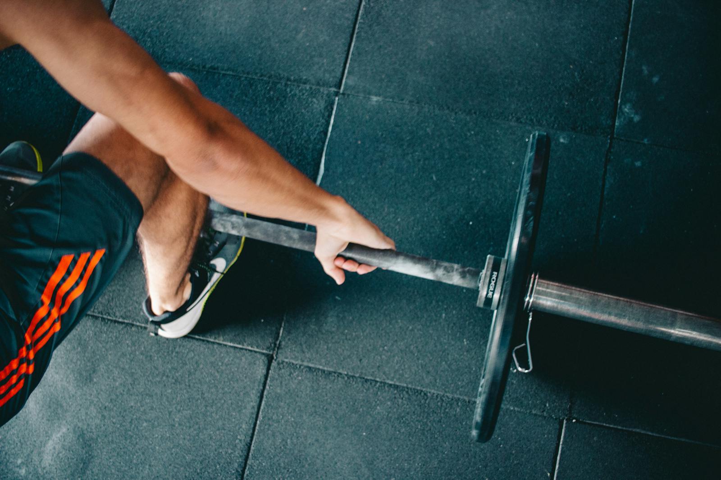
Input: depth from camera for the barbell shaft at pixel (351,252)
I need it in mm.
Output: 786 mm
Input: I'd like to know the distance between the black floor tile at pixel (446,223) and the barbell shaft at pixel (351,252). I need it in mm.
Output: 330 mm
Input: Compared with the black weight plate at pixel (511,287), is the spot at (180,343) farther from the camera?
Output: yep
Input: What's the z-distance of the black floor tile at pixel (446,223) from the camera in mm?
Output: 1058 mm
